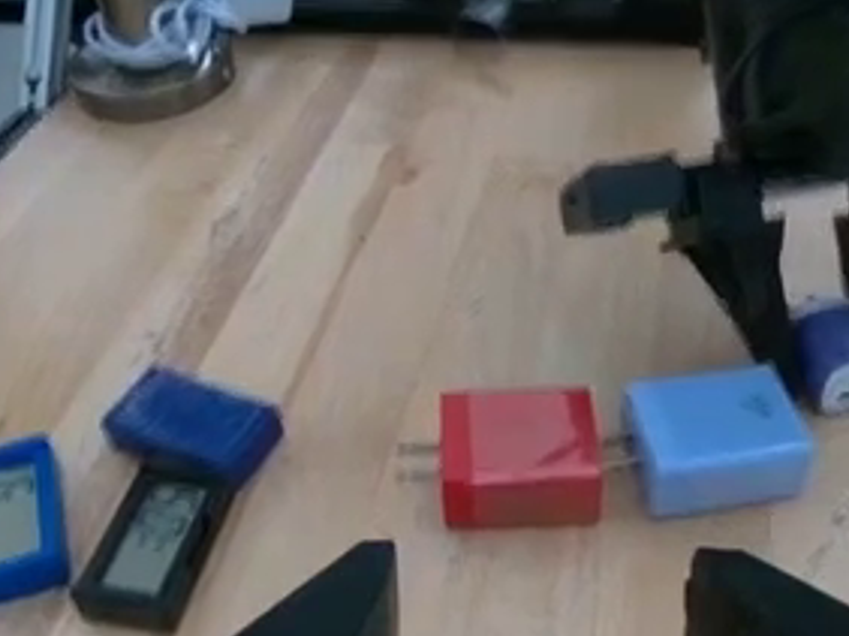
- How broad is the red block at pixel x=522, y=456? Roughly is fine.
- 0.06m.
- What's the as-the-crow-flies distance from the dark flat rectangle at pixel x=155, y=544 to the dark blue block at pixel x=194, y=423? Roughly is fine.
- 0.05m.
- Using depth, how far is the blue flat rectangle at pixel x=10, y=519 from the red block at pixel x=522, y=456? Roughly is fine.
- 0.18m.
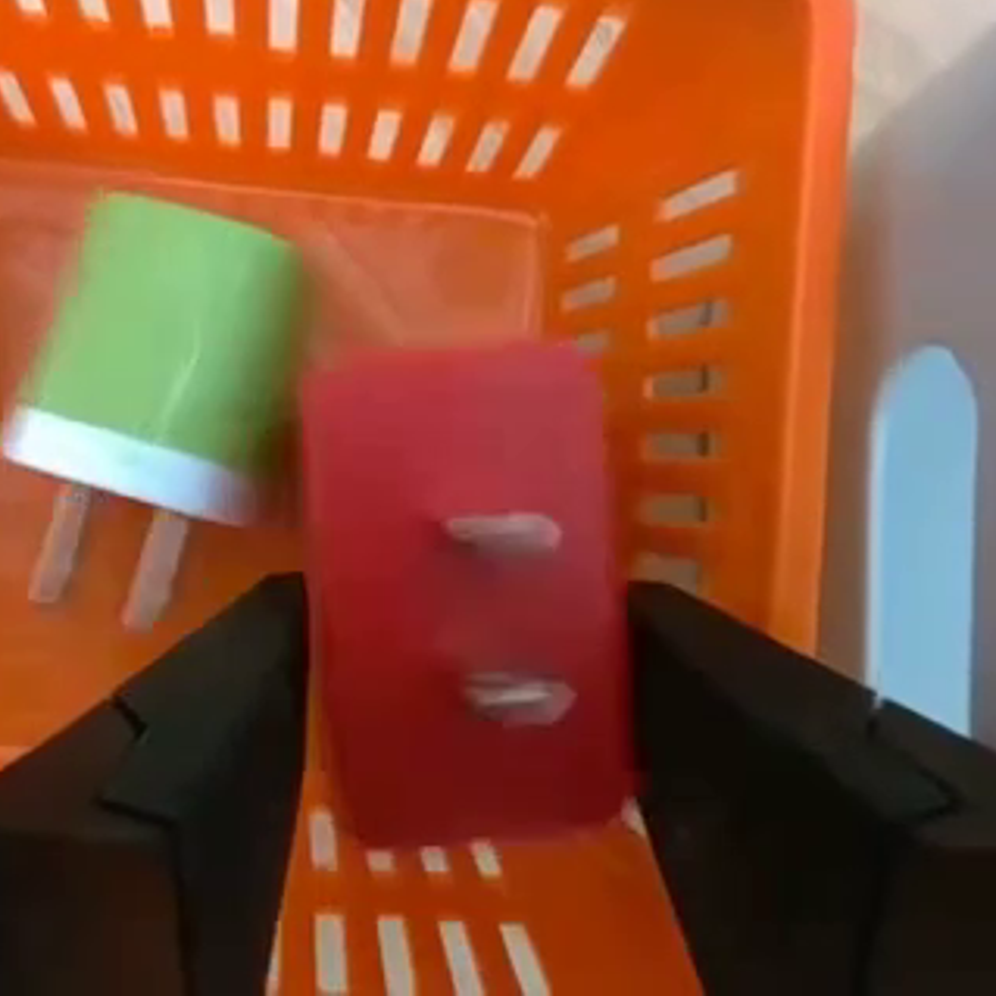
- How broad is the red plug adapter at pixel x=466, y=622? Roughly is fine.
- 0.03m.
- What's the as-the-crow-flies distance from the red plug adapter at pixel x=466, y=622 to the green adapter at pixel x=160, y=357? Roughly is fine.
- 0.05m.
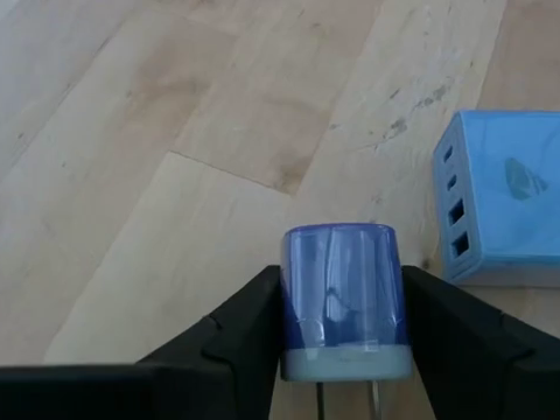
- What's the as-the-crow-flies distance from the small purple-blue cube at pixel x=344, y=299 to the pale blue cube at pixel x=557, y=197? Roughly is fine.
- 0.06m.
